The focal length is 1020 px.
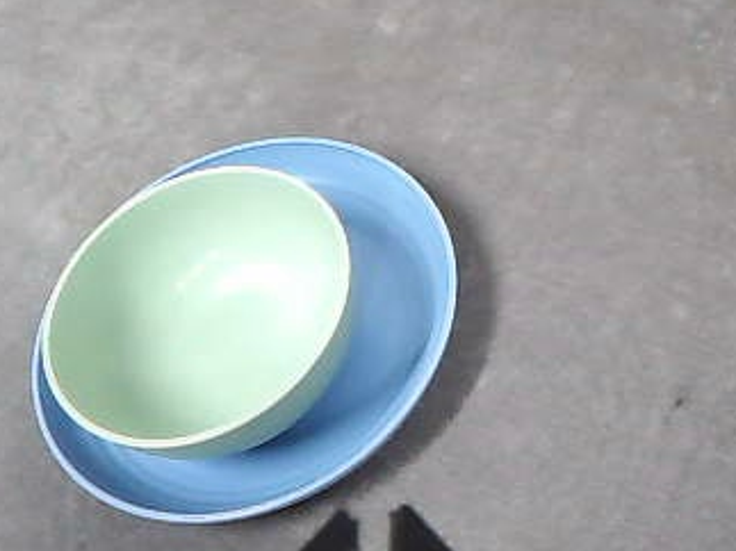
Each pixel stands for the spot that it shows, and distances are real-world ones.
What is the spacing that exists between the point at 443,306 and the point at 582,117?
0.428ft

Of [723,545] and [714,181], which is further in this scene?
[714,181]

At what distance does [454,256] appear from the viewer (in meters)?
0.47

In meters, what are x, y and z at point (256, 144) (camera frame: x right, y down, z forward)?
(-0.057, -0.067, 0.522)

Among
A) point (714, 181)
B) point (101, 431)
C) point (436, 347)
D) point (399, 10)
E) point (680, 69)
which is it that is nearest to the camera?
point (101, 431)

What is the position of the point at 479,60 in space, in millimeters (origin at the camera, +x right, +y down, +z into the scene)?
(59, -113, 542)

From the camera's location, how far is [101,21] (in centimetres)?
64.9

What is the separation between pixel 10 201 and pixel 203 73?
0.13 m

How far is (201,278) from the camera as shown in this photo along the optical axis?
0.48 metres

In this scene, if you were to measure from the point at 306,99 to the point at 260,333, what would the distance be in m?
0.15

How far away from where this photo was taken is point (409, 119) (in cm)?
53.0

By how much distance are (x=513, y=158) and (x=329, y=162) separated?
90mm

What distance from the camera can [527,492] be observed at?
39.8 cm

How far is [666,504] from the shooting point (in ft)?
1.25

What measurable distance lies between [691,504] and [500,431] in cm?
7.8

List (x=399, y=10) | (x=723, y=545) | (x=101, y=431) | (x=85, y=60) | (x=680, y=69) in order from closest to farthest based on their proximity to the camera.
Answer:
(x=723, y=545) → (x=101, y=431) → (x=680, y=69) → (x=399, y=10) → (x=85, y=60)

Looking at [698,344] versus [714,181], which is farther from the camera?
[714,181]

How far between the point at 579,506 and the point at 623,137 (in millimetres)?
185

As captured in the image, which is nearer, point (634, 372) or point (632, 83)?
point (634, 372)

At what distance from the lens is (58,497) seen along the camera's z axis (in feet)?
1.49

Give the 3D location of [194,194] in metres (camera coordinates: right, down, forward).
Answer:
(-0.079, -0.037, 0.467)

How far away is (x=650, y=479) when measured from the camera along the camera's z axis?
0.39 meters

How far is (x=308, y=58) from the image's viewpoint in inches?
22.77
